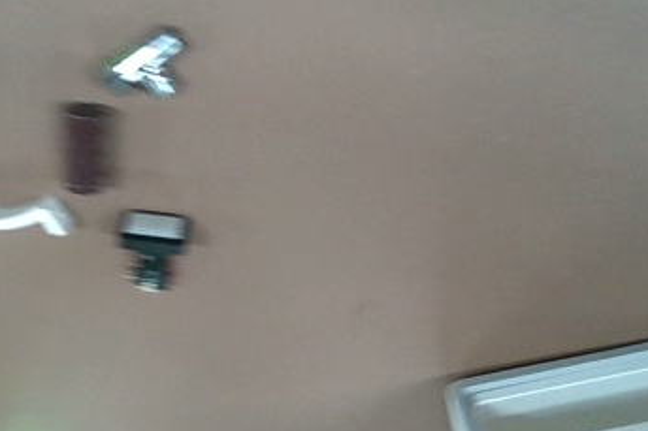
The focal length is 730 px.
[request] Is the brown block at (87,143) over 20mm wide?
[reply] yes
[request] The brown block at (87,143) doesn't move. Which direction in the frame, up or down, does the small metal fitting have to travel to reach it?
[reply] down
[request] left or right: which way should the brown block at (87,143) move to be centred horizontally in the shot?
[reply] right
